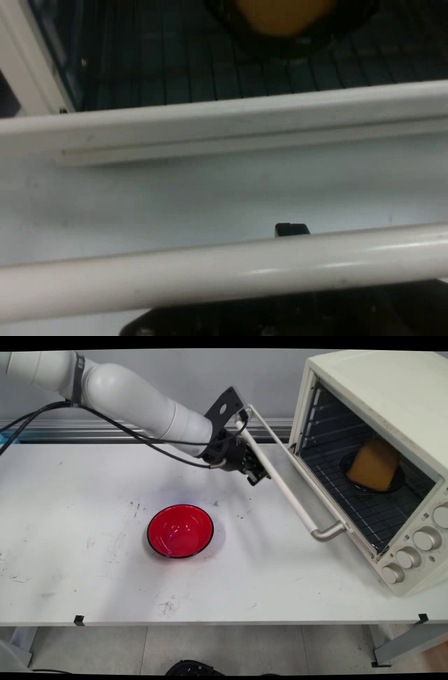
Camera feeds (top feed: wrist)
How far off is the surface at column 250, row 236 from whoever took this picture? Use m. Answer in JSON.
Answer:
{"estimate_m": 0.353}
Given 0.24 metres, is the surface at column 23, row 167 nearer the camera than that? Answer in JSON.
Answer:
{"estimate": false}
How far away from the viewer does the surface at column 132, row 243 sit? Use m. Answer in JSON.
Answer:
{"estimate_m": 0.354}
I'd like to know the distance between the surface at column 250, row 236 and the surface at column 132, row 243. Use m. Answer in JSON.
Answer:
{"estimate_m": 0.098}
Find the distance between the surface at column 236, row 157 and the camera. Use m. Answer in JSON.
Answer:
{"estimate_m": 0.397}
